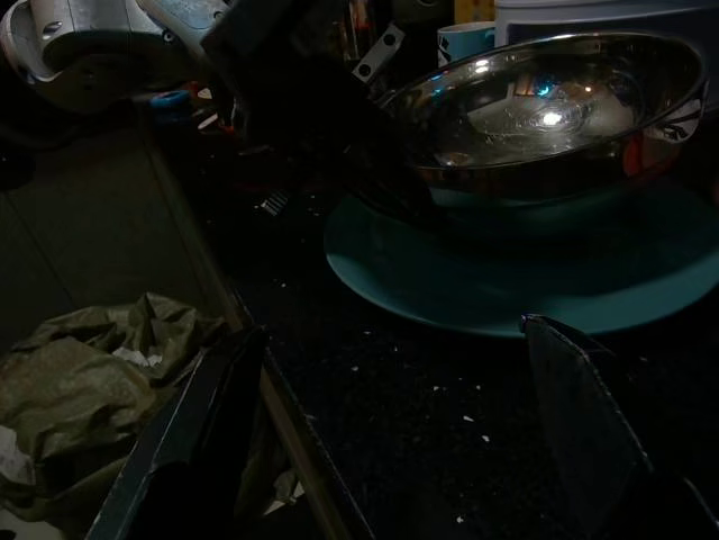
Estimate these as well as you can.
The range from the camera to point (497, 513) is 126 millimetres.
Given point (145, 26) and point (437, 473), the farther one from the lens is point (145, 26).
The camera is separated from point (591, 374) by 79 millimetres.
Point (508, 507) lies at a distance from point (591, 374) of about 71 millimetres.
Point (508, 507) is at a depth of 128 millimetres.
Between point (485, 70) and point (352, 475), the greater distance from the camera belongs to point (485, 70).
